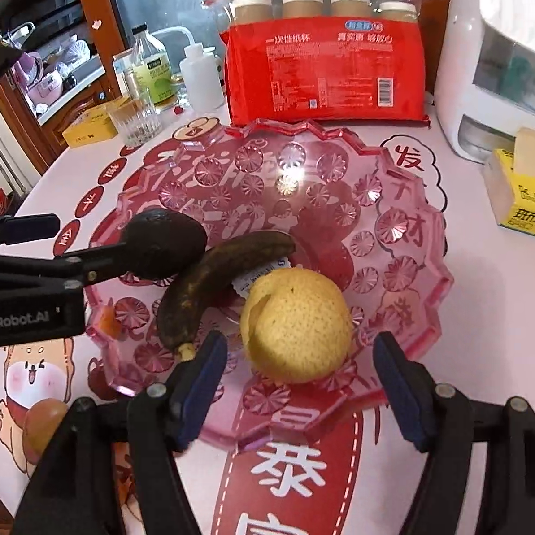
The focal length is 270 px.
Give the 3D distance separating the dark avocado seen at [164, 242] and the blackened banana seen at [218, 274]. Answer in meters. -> 0.049 m
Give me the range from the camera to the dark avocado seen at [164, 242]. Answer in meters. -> 0.179 m
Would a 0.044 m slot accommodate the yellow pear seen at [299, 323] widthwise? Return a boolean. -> false
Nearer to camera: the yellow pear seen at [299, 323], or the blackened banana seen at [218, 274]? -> the yellow pear
